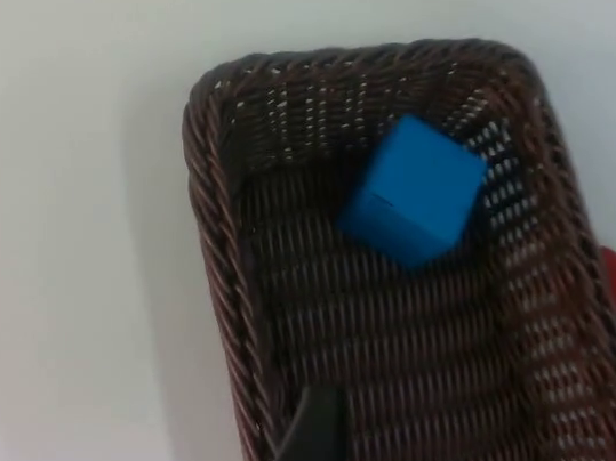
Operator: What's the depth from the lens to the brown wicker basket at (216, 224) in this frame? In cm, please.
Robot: That's 30.3 centimeters.
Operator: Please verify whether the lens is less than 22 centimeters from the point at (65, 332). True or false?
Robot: false
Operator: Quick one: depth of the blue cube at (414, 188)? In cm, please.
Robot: It's roughly 33.4 centimeters from the lens.
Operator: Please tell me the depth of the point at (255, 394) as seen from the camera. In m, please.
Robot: It's 0.291 meters away.
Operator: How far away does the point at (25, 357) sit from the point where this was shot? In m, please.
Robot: Close to 0.333 meters.
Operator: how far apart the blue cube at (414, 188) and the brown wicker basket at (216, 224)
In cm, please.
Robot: About 9.7 centimeters, straight-line.
